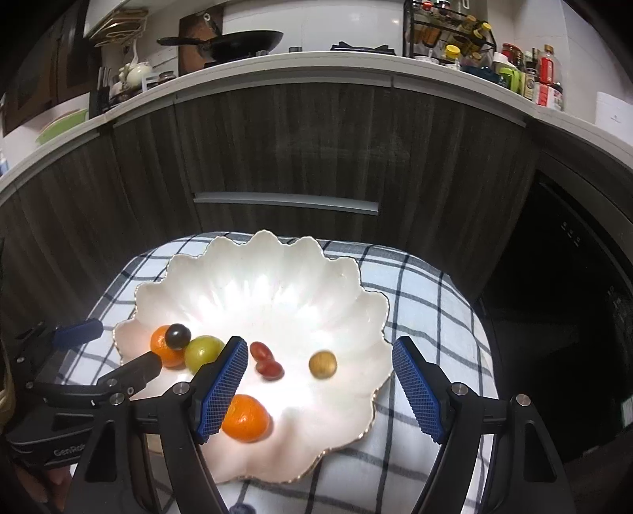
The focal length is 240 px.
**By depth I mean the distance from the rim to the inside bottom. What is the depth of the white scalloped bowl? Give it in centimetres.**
6 cm

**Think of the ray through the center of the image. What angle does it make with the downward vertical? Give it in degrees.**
51°

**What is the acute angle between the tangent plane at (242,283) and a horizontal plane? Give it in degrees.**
45°

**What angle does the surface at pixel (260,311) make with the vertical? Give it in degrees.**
85°

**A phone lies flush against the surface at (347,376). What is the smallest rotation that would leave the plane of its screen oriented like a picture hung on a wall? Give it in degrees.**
45°

